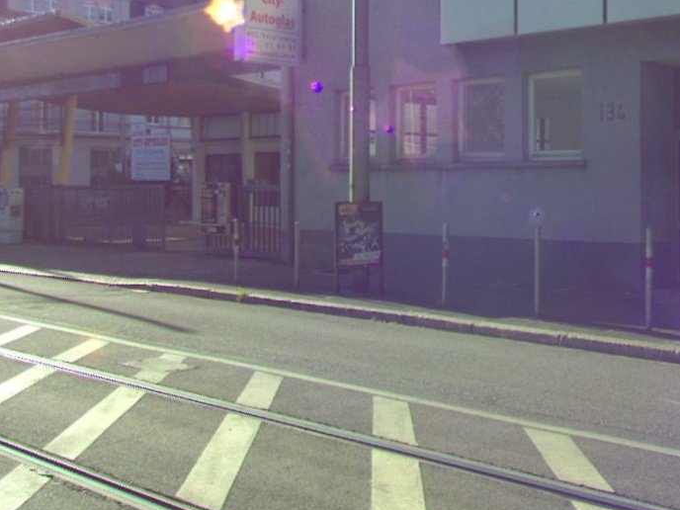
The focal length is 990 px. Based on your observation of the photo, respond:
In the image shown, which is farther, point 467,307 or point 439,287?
point 439,287

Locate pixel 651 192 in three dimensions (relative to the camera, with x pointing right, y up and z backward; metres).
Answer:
(4.22, 0.80, -12.90)

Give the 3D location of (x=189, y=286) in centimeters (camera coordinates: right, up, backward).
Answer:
(-230, -44, -1592)

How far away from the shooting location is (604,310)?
445 inches

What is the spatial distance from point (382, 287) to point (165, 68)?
1016 centimetres

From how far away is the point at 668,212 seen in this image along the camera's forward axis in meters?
13.3

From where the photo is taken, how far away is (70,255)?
2304 cm

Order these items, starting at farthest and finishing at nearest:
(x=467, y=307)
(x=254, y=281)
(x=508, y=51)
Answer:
1. (x=254, y=281)
2. (x=508, y=51)
3. (x=467, y=307)

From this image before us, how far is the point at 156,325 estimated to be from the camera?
11.6 m

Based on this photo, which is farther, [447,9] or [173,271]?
[173,271]

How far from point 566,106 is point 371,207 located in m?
8.06

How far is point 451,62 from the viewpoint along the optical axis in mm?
15198

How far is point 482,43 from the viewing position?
14.7 m

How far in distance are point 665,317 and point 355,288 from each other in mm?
4816

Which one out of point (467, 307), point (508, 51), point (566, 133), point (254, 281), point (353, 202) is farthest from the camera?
point (566, 133)

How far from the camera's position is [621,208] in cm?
1305

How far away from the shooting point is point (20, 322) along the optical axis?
11.6 metres

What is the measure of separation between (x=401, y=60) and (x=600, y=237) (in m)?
4.66

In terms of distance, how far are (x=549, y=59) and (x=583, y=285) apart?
10.4 feet

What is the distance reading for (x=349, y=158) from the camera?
1727 cm

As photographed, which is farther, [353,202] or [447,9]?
[353,202]

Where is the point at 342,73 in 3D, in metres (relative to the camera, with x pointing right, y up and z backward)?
(0.07, 3.08, -17.08)

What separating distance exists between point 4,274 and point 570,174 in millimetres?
11588
